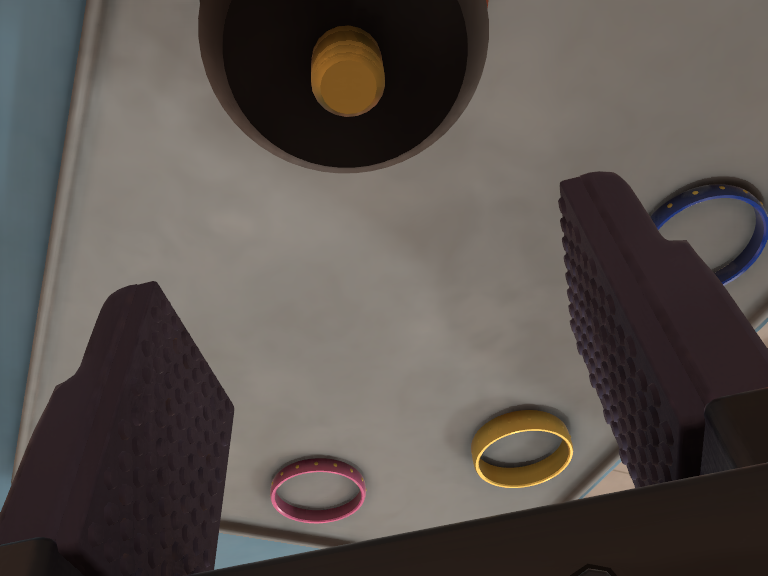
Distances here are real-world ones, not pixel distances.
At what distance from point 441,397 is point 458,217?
0.402ft

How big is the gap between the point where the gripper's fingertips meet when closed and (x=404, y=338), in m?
0.223

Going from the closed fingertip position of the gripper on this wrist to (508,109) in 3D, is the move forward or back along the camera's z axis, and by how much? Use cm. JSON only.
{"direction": "forward", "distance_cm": 14.2}

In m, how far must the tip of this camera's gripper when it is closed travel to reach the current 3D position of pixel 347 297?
0.201

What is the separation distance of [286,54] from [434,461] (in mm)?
345

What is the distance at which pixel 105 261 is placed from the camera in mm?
308

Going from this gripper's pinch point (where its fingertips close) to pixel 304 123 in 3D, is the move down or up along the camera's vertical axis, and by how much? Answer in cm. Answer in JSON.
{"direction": "up", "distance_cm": 3.4}

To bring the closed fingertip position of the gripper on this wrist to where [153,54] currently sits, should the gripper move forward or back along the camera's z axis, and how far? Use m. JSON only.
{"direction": "forward", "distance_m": 0.118}

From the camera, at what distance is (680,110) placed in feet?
0.915

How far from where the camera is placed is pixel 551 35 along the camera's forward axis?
10.04 inches

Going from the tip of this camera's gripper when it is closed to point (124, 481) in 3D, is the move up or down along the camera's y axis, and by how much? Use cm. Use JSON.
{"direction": "down", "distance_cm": 2.4}

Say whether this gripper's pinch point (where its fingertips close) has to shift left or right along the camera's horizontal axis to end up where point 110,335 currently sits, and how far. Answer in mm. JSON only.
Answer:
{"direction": "left", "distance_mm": 44}

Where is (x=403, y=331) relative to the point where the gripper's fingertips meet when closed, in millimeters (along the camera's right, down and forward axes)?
(11, 19, 218)

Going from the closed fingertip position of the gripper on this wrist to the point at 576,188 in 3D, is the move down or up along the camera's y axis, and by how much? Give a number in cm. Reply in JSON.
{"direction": "up", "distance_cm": 2.0}

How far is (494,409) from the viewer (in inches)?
15.55

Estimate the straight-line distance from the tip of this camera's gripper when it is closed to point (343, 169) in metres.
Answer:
0.028

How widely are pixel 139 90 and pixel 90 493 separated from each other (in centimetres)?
20.4

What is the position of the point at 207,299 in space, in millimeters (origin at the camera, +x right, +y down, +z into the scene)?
(-85, 6, 327)

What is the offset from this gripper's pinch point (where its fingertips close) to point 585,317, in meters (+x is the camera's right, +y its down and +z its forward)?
(0.036, 0.001, -0.015)

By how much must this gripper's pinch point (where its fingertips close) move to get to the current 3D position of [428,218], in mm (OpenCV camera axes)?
(21, -35, 174)
